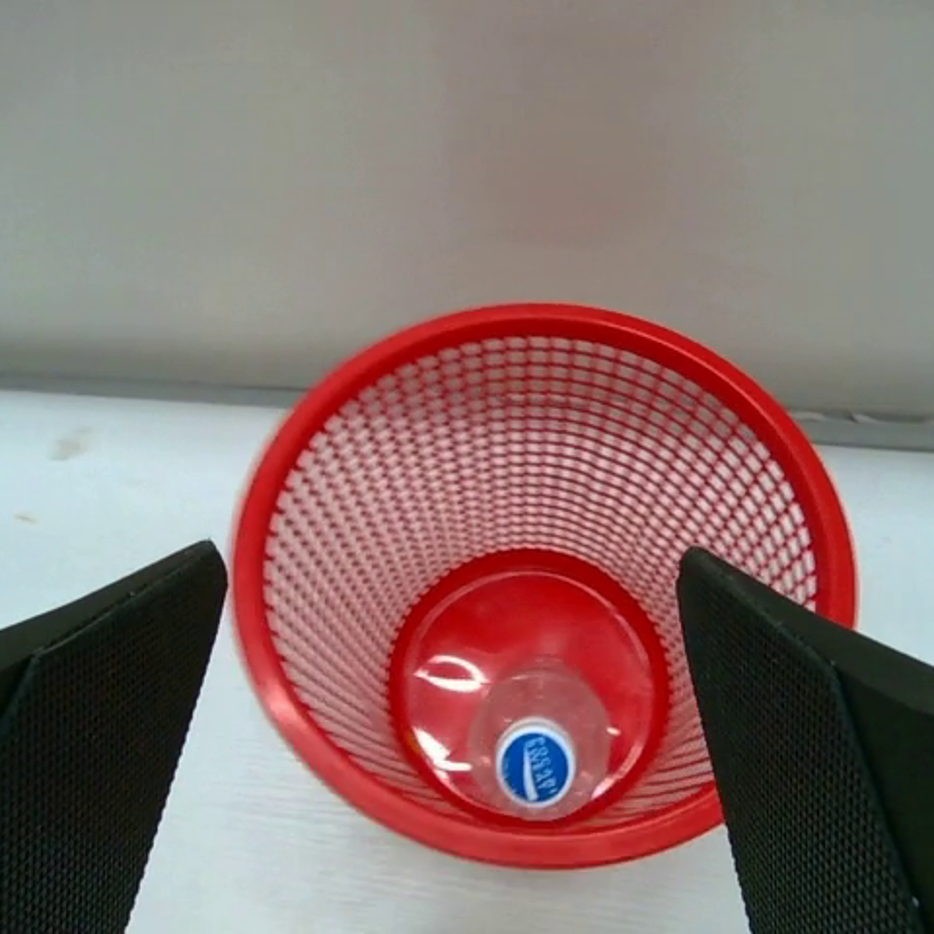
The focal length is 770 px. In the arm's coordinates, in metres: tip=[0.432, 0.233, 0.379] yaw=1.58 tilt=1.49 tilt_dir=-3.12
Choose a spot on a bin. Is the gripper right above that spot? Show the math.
Bin: at (539, 322)
Spot straight below the gripper: (504, 854)
Gap right in the image: about 0.026 m
Gap up in the image: about 0.209 m
Image right, in the arm's axes = (cos(yaw), sin(yaw)) = (cos(1.58), sin(1.58)) = (-0.009, 1.000)
Image up, in the arm's axes = (-sin(yaw), cos(yaw)) = (-1.000, -0.009)
Move = gap right * image right + gap up * image up = 0.026 * (-0.009, 1.000) + 0.209 * (-1.000, -0.009) = (-0.209, 0.024) m
Target = tip + move = (0.432, 0.233) + (-0.209, 0.024) = (0.223, 0.257) m
Length of the move = sqrt((-0.209)^2 + 0.024^2) = 0.210 m
Lined up (within 0.02 m)? 0.210 >= 0.02, so no
